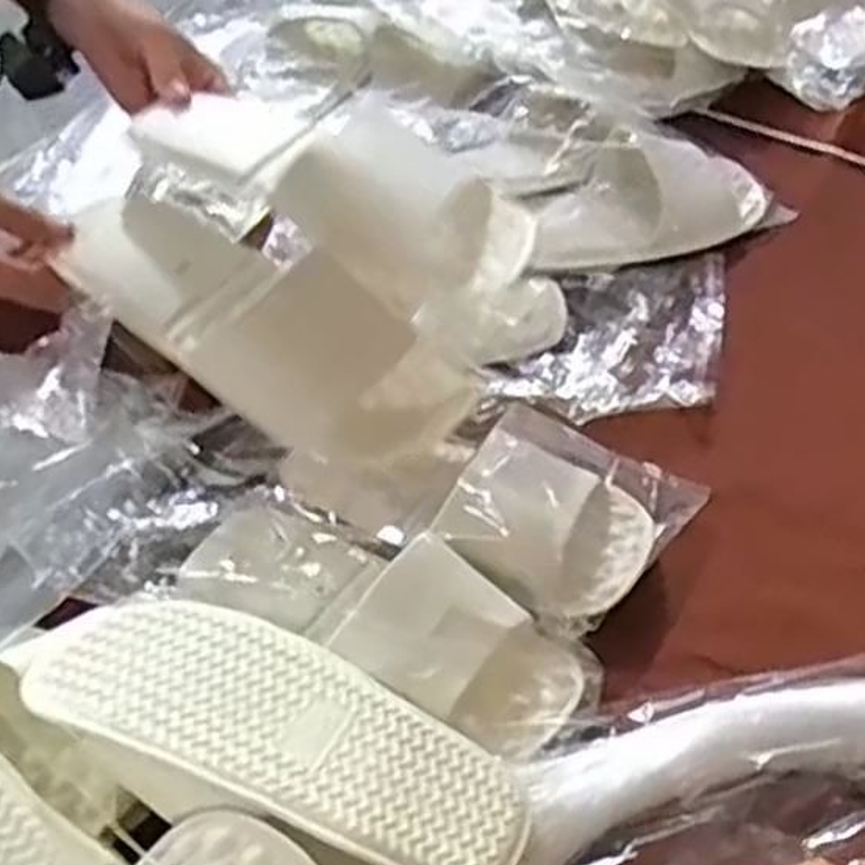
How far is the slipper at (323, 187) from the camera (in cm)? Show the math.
Opposite edges: (147, 109), (489, 314)
Actual span across the line of sight ≈ 24.7 cm
Apparent span = √((489 - 147)² + (314 - 109)²) = 399 px
Focal length ≈ 1130 px
Distance = focal length · actual span / apparent span = 1130 · 24.7 / 399 = 70.0 cm
